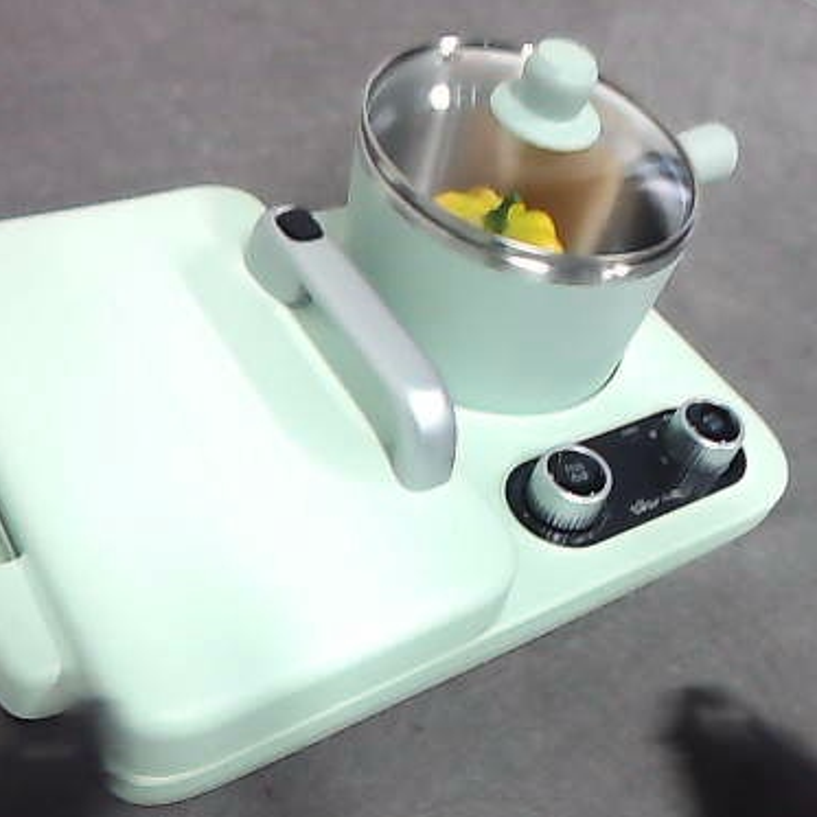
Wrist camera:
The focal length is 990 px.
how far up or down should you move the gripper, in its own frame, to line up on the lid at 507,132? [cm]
6 centimeters up

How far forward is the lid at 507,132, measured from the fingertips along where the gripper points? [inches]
14 inches

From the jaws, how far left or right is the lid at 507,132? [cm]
5 centimeters right

